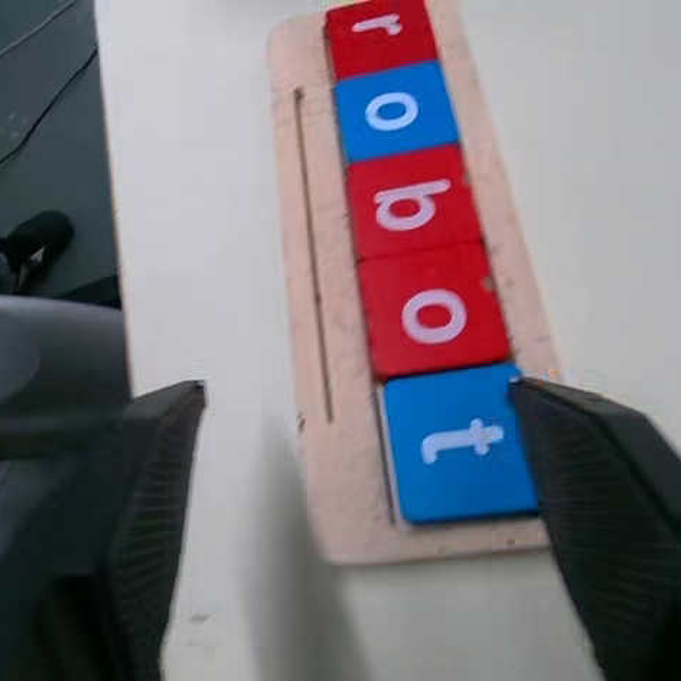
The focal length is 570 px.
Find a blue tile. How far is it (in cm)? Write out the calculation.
Pixel: (456, 450)
Edge pixels: (449, 372), (469, 516)
Apparent size = √((469 - 449)² + (516 - 372)²) = 145 px
Physical size ≈ 3.0 cm
Depth = focal length · physical size / apparent size = 570 · 3.0 / 145 = 11.8 cm
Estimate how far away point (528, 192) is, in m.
0.14
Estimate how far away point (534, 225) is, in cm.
13.9
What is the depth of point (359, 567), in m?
0.12
